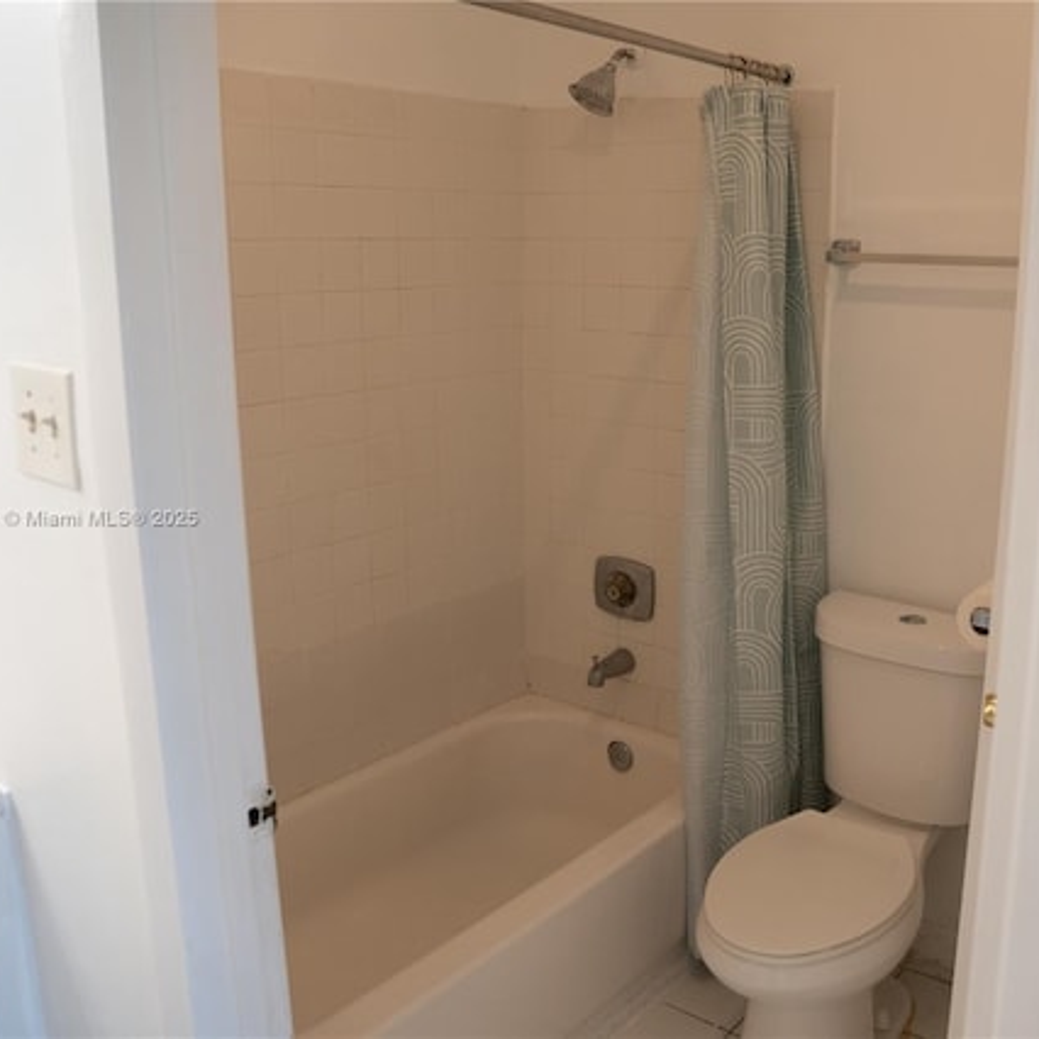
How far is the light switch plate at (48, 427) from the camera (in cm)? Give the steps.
Edge pixels: (40, 366), (48, 484)
Physical size ≈ 12.1 cm
Size in pixels = √((48 − 40)² + (484 − 366)²) = 118 px
Focal length ≈ 1150 px
Depth = focal length × physical size / size in pixels = 1150 × 12.1 / 118 = 117.9 cm
